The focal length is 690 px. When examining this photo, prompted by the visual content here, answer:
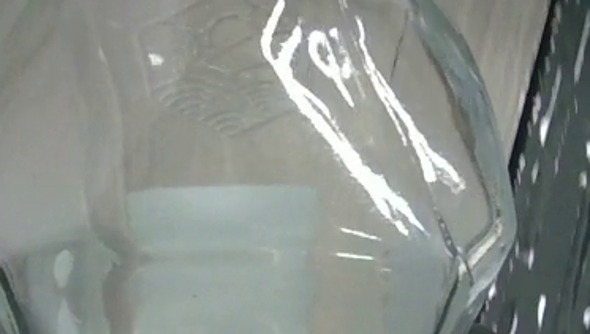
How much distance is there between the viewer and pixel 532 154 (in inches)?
14.14

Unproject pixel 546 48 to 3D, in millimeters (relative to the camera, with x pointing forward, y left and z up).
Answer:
(374, -130, 62)

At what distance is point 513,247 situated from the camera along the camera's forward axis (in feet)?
1.137

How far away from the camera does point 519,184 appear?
1.159 feet

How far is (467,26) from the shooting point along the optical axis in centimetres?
36.0

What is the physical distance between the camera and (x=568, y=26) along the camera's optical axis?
380 mm

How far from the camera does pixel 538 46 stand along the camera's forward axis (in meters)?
0.372

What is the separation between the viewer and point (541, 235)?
1.158ft

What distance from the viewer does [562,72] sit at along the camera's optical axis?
1.226ft

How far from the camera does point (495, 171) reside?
34.9cm
